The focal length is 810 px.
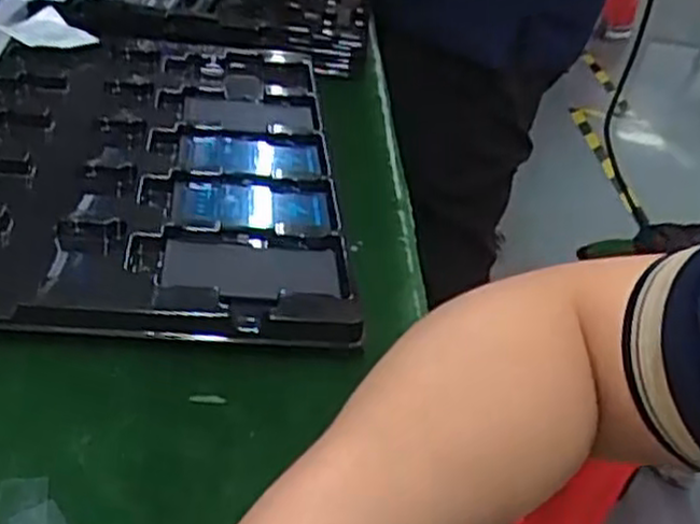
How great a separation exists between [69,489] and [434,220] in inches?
25.60

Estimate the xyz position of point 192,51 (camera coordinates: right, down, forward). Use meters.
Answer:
(-0.115, -0.154, 0.592)

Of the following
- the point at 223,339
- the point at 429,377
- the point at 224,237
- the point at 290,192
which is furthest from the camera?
the point at 290,192

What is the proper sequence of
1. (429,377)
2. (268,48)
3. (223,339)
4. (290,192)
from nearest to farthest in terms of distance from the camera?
(429,377)
(223,339)
(290,192)
(268,48)

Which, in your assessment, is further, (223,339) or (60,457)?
(223,339)

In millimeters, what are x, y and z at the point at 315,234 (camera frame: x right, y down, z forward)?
(-19, -15, 433)

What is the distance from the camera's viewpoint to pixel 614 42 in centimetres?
258.7

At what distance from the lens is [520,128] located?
847 mm

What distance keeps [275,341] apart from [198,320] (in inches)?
1.44

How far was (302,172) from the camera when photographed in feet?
1.59

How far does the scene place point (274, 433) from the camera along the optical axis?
0.34 metres

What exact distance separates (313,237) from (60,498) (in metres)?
0.19

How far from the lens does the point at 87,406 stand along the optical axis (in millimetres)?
332

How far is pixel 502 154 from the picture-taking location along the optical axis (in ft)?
2.84

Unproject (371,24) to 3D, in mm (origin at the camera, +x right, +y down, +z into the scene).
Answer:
(18, -210, 733)

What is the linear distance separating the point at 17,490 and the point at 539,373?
7.73 inches

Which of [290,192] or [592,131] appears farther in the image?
[592,131]

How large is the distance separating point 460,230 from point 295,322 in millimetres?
567

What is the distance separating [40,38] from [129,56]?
0.211 ft

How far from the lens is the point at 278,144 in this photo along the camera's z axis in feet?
1.69

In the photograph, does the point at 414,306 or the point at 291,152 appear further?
the point at 291,152

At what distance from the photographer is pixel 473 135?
0.84 metres

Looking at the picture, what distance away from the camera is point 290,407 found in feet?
1.16
